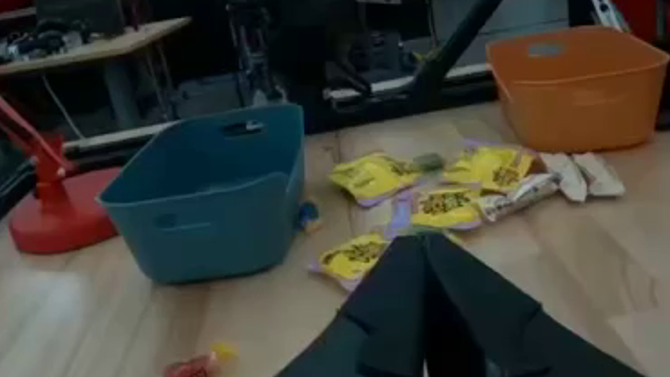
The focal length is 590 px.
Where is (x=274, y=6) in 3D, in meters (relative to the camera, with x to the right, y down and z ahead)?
(-0.057, -0.171, 0.543)

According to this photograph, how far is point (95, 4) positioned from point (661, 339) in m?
3.158

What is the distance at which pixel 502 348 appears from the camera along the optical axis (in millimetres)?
65

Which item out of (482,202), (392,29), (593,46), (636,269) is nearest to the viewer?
(636,269)

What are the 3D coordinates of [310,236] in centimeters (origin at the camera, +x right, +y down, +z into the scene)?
(-2.0, 4.0, 49.8)

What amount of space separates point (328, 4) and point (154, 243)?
10.19 inches

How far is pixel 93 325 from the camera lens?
17.29 inches

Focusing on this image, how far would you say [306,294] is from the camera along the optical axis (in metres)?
0.421

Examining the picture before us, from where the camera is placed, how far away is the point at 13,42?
2.542 m

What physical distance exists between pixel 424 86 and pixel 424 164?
0.612ft

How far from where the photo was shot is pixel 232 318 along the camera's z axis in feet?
1.357

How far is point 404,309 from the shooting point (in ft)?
0.246

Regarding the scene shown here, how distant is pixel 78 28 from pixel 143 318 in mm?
2742

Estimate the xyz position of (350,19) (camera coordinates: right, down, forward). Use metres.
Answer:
(0.015, -0.163, 0.555)

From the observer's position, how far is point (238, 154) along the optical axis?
1.990ft

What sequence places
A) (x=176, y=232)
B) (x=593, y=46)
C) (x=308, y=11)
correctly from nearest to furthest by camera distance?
(x=176, y=232), (x=308, y=11), (x=593, y=46)

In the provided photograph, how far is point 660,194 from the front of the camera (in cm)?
45.0

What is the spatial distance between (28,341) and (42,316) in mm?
31

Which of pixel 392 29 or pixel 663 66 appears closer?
pixel 663 66

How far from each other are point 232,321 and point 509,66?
43.8 centimetres

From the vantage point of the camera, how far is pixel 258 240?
44.3cm

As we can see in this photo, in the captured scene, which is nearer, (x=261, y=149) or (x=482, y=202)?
(x=482, y=202)

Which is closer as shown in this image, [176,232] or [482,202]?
[176,232]
